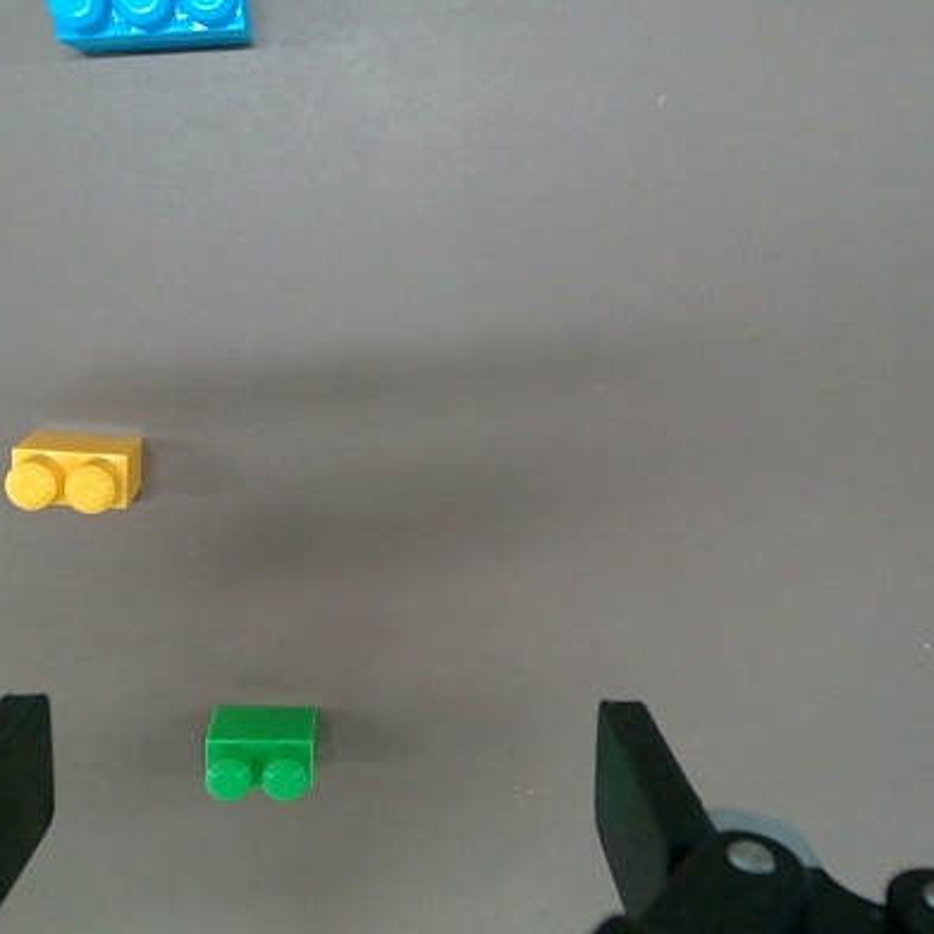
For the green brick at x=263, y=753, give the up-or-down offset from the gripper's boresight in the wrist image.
down: 0.191 m
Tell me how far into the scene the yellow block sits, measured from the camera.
roughly 0.485 m
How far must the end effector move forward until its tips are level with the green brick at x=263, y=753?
roughly 0.355 m
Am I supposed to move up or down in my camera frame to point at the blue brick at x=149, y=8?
up
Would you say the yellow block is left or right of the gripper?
left
